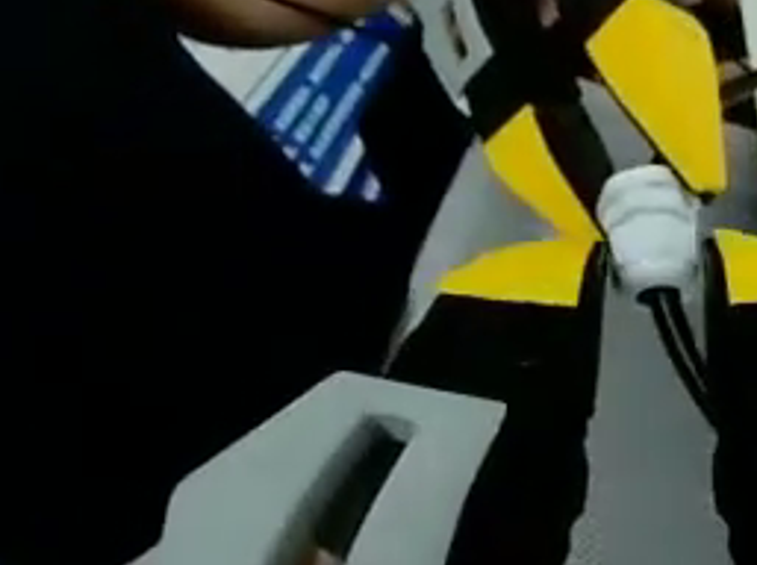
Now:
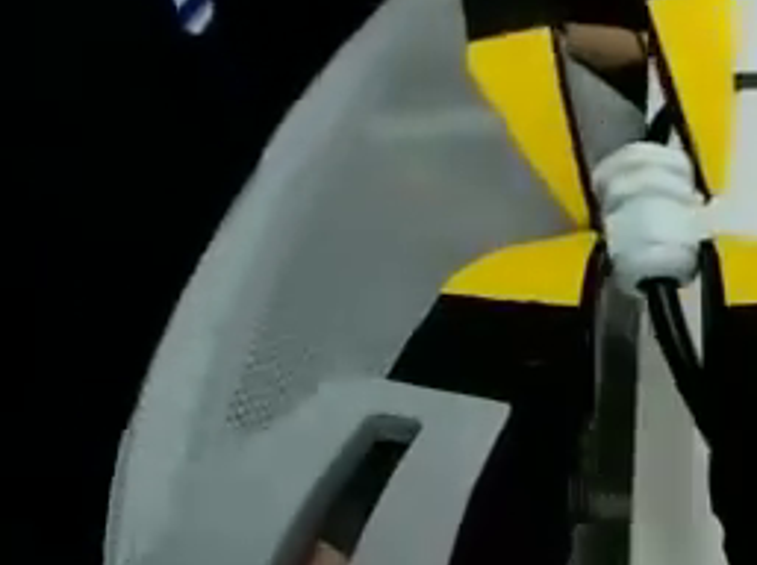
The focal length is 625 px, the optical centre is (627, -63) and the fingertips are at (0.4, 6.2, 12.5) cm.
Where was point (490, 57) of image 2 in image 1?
[500, 149]
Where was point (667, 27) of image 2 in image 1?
[607, 65]
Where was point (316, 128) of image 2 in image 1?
[447, 248]
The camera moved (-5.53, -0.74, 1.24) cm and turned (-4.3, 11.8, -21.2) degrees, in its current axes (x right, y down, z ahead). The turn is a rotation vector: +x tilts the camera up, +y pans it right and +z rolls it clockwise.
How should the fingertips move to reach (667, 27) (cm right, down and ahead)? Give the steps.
Same point in image 1: (607, 65)
Lens distortion: small
Corrected for the turn = (607, 65) rotated by (4.3, -11.8, 21.2) degrees = (441, -19)
Parallax in x = 441 - 667 = -226 px
Pixels from centre = 441 - 627 = -186 px
Depth = (focal length * move right - pixels from centre * move ahead) / parallax = (625 * (-5.53) - (-186) * 1.24) / (-226) = (-3456.25 - (-230.64)) / (-226) = -3225.61 / (-226) = 14.3 cm
Right of the camera = (x - centre x) * depth / focal length = (667 - 627) * 14.3 / 625 = 0.9 cm
Down from the camera = (y - centre y) * depth / focal length = (27 - (-63)) * 14.3 / 625 = 2.1 cm
Offset = (right, down, depth) - fingertips = (0.9, 2.1, 14.3) - (0.4, 6.2, 12.5) = (0.5, -4.1, 1.8) cm
Would the fingertips close on that exact spot? no
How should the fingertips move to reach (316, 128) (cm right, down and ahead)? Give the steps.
Same point in image 1: (447, 248)
Lens distortion: significant, but it mostly cancels in the depth
Corrected for the turn = (447, 248) rotated by (4.3, -11.8, 21.2) degrees = (204, 105)
Parallax in x = 204 - 316 = -112 px
Pixels from centre = 204 - 627 = -423 px
Depth = (focal length * move right - pixels from centre * move ahead) / parallax = (625 * (-5.53) - (-423) * 1.24) / (-112) = (-3456.25 - (-524.52)) / (-112) = -2931.73 / (-112) = 26.2 cm
Right of the camera ≈ -14.9 cm
Down from the camera ≈ 9.1 cm
Offset = (right, down, depth) - fingertips = (-14.9, 9.1, 26.2) - (0.4, 6.2, 12.5) = (-15.3, 2.9, 13.7) cm
Would the fingertips close on that exact spot? no
